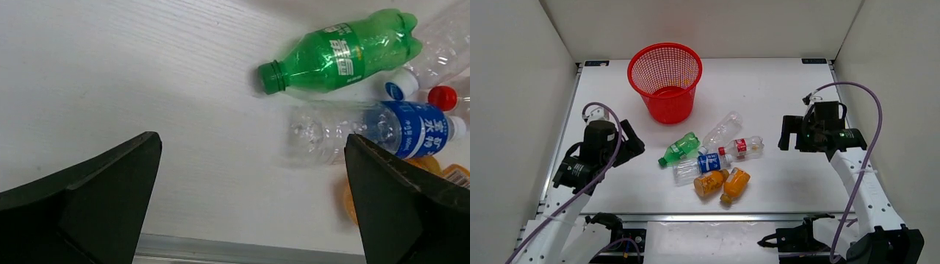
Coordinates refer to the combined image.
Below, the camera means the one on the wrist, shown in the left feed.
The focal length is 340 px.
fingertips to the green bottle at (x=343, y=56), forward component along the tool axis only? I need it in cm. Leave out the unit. 14.4
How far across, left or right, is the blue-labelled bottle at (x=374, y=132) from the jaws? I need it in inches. 4.9 to the right
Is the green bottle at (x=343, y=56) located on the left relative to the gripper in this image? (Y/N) N
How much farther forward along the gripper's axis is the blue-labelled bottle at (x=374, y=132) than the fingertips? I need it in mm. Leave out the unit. 125
